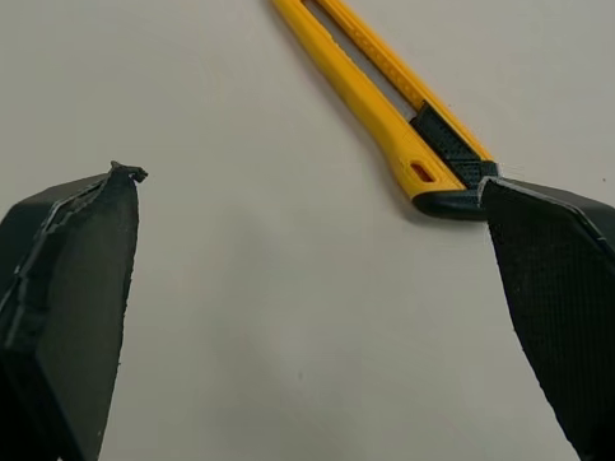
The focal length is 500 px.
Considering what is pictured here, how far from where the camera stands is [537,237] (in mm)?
80

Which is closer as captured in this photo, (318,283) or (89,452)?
(89,452)

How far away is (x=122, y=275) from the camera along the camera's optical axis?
8.4cm

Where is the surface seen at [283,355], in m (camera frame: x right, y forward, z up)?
(-0.007, 0.147, -0.037)

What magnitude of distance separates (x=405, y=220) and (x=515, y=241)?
0.329ft

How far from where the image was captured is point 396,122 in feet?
0.677

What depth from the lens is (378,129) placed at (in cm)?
20.8

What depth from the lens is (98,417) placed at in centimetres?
7.0

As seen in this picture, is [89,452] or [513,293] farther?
[513,293]

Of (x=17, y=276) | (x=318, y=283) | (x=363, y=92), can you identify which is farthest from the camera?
(x=363, y=92)

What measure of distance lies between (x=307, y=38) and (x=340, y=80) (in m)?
0.029

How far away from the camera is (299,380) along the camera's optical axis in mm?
142

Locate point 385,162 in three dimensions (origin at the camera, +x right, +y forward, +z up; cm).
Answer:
(3.1, 20.3, 2.8)

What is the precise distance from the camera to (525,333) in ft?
0.279

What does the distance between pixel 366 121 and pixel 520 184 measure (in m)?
0.127

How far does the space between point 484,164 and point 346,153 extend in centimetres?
5.3

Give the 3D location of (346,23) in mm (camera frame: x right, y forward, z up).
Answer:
(18, 231, 97)

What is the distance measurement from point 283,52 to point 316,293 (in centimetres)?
12.7

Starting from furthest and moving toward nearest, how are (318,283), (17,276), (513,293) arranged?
(318,283), (513,293), (17,276)

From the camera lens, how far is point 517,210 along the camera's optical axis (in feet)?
0.283

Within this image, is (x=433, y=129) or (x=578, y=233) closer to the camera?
(x=578, y=233)

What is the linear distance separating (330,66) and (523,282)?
0.537ft

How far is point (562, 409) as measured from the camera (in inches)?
2.94
